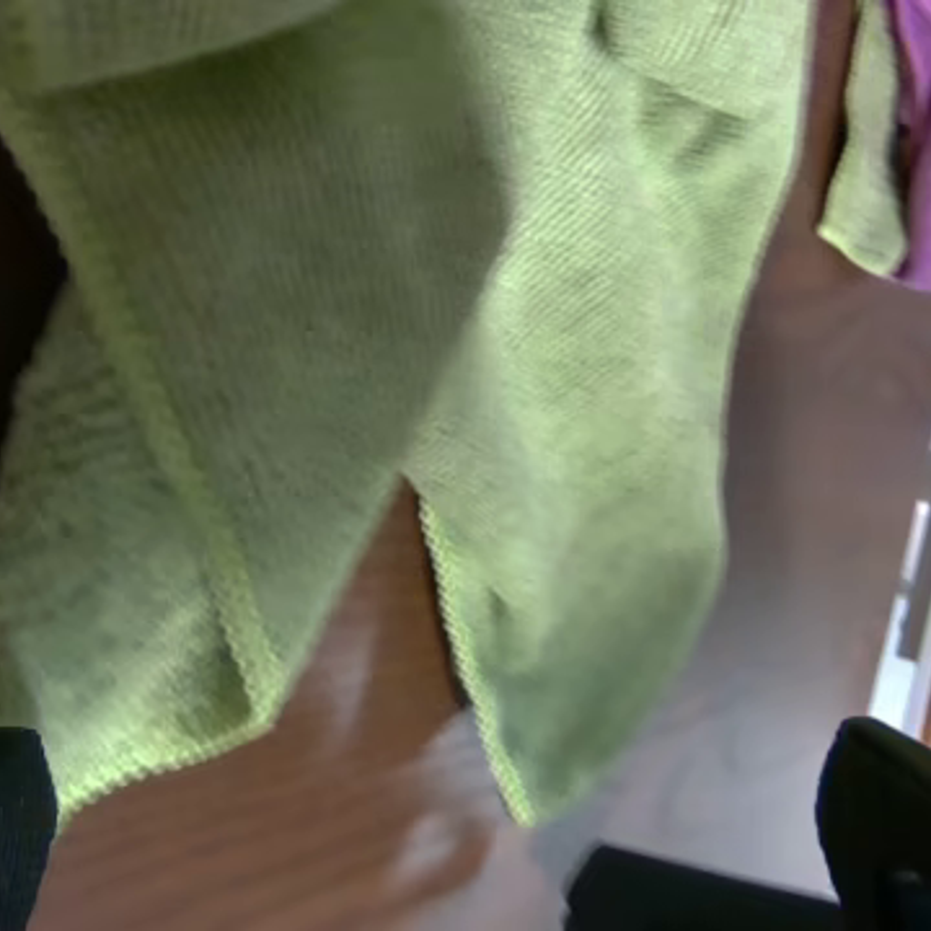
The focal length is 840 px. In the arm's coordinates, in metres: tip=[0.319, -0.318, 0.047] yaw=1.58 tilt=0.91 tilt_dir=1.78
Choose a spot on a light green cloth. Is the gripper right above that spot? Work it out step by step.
Light green cloth: pixel (865, 228)
Spot straight below the gripper: (178, 644)
Offset right in the image: about 0.377 m
Offset up in the image: about 0.056 m
Image right, in the arm's axes = (cos(yaw), sin(yaw)) = (cos(1.58), sin(1.58)) = (-0.009, 1.000)
Image up, in the arm's axes = (-sin(yaw), cos(yaw)) = (-1.000, -0.009)
Move = offset right * image right + offset up * image up = 0.377 * (-0.009, 1.000) + 0.056 * (-1.000, -0.009) = (-0.059, 0.376) m
Target = tip + move = (0.319, -0.318) + (-0.059, 0.376) = (0.260, 0.058) m
Length of the move = sqrt((-0.059)^2 + 0.376^2) = 0.381 m
Lined up (within 0.02 m)? 0.381 >= 0.02, so no
